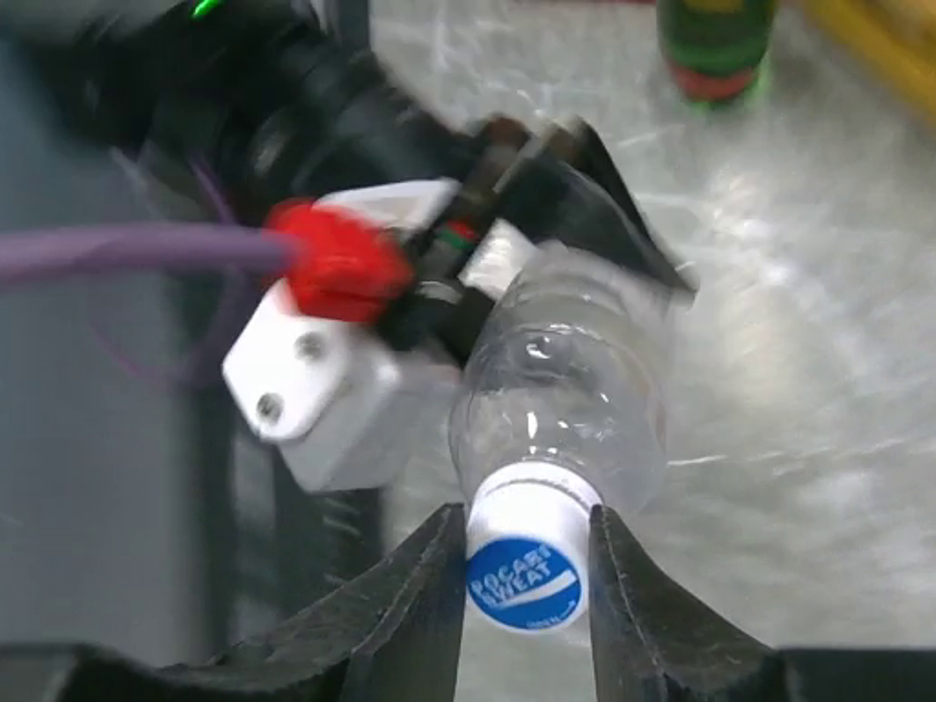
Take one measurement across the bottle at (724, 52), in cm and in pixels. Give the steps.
Physical span ≈ 6.2 cm
Opposite edges: (662, 52), (766, 52)
Span in pixels = 766 − 662 = 104 px
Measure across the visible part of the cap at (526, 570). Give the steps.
Physical span ≈ 3.4 cm
Opposite edges: (518, 632), (540, 463)
Span in pixels = √((540 − 518)² + (632 − 463)²) = 170 px
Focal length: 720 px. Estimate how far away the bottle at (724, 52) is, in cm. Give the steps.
Depth = focal length × physical span / span in pixels = 720 × 6.2 / 104 = 42.9 cm
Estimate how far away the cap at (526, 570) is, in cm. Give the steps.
Depth = focal length × physical span / span in pixels = 720 × 3.4 / 170 = 14.4 cm
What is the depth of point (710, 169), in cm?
46.1
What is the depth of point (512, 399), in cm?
16.4
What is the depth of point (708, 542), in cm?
44.4
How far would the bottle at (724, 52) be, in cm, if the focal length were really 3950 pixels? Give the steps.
Depth = focal length × physical span / span in pixels = 3950 × 6.2 / 104 = 235.5 cm
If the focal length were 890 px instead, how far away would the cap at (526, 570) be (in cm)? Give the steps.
Depth = focal length × physical span / span in pixels = 890 × 3.4 / 170 = 17.8 cm
